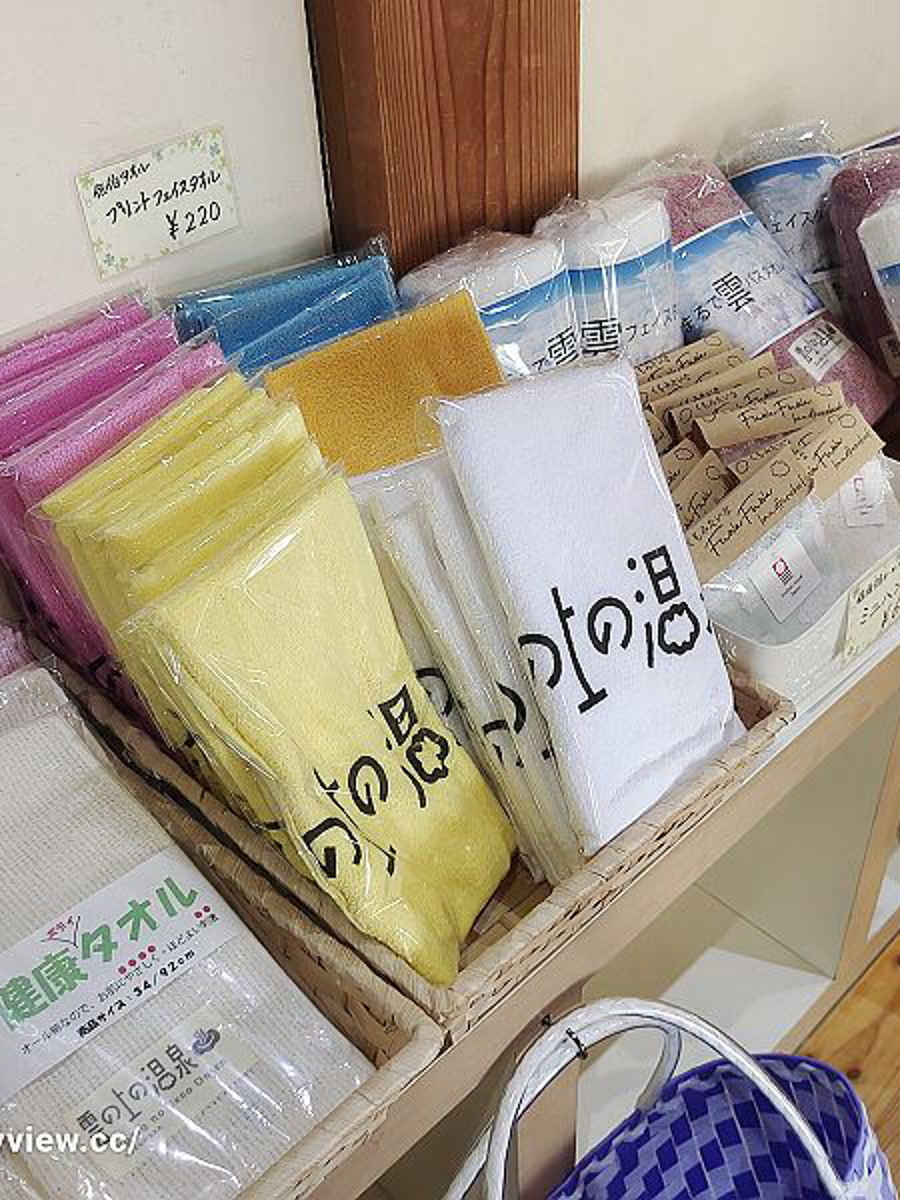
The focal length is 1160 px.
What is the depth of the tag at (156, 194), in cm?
61.5
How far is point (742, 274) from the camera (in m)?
0.78
